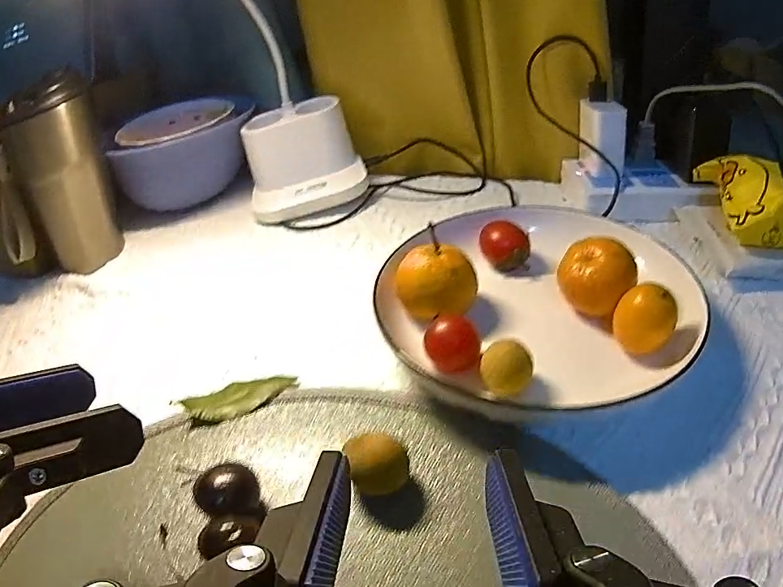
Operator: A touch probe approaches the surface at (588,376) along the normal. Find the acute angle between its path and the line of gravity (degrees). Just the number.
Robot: 0
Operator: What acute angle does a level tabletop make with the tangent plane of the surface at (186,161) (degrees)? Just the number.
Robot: 65
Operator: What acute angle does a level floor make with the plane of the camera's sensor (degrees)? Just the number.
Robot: 55
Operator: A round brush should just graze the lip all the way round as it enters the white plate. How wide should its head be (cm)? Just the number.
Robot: 17
